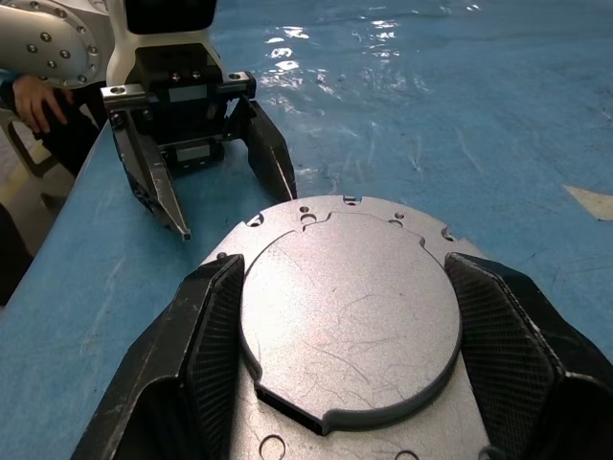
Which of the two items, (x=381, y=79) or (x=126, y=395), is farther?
(x=381, y=79)

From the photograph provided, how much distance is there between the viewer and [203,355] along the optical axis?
0.068m

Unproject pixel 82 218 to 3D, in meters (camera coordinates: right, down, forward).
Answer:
(-0.119, -0.008, 0.204)

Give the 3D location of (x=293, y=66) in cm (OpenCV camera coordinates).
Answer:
(-0.8, -14.8, 33.5)

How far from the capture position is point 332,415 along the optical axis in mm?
72

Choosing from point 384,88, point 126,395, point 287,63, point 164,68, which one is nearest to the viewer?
point 126,395

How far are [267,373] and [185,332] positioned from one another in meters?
0.021

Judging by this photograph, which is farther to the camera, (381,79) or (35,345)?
(381,79)

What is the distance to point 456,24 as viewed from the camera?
40.3cm

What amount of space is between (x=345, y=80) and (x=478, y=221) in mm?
181

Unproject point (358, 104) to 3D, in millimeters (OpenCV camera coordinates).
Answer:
(41, -94, 276)

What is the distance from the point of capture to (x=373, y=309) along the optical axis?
0.089 meters

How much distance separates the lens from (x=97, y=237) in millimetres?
192

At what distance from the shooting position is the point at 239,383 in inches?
3.22

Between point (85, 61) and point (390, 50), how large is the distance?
258mm

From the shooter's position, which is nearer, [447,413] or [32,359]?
[447,413]

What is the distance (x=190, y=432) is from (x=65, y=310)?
12.6cm

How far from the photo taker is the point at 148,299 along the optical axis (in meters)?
0.160

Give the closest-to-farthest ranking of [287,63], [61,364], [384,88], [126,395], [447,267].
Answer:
[126,395] < [447,267] < [61,364] < [384,88] < [287,63]

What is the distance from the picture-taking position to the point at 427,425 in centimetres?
7.4

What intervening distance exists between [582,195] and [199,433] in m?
0.214

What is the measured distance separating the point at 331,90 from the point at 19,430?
0.273m

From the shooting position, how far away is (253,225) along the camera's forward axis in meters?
0.118
